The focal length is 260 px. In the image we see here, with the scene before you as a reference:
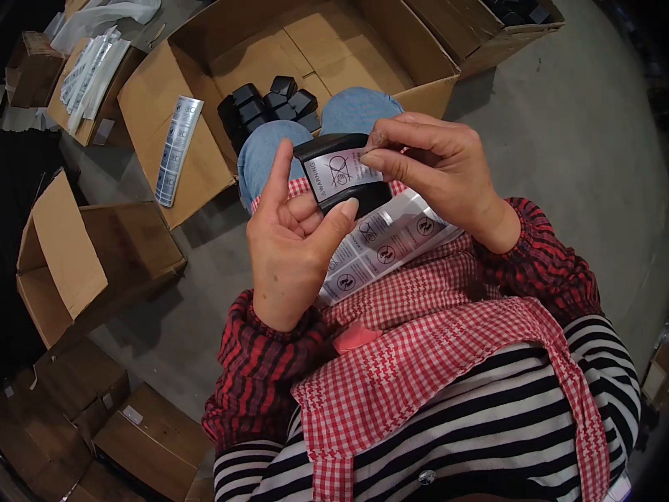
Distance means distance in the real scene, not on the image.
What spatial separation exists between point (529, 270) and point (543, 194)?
0.808 meters

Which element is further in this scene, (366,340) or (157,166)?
(157,166)

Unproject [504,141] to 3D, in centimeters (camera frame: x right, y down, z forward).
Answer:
(60.3, -38.3, 69.6)

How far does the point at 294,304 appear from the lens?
0.609 ft

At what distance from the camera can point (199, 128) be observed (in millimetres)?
483

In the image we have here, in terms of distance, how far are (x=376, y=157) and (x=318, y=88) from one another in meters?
0.628

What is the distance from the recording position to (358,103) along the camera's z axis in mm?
315

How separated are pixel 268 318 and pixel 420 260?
22.7 cm

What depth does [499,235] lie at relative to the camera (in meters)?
0.187

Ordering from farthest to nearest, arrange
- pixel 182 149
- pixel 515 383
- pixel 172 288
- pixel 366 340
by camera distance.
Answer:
1. pixel 172 288
2. pixel 182 149
3. pixel 366 340
4. pixel 515 383

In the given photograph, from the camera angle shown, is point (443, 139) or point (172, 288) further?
point (172, 288)

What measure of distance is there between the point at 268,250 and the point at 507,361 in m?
0.216

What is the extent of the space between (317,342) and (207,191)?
46.8 centimetres

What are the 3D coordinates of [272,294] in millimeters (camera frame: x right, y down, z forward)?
(-45, 32, 182)

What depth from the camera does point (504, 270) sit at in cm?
22.5

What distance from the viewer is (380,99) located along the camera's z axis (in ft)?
1.061

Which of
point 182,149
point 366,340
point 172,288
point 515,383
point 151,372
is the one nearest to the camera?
point 515,383

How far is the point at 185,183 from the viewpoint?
0.528 meters

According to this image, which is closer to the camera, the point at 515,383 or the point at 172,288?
the point at 515,383

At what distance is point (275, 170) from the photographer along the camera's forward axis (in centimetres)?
19.4

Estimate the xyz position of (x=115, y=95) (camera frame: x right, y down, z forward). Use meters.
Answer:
(-0.647, -0.483, 0.451)

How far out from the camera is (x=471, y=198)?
0.167 m

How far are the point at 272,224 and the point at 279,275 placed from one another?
3.7 centimetres
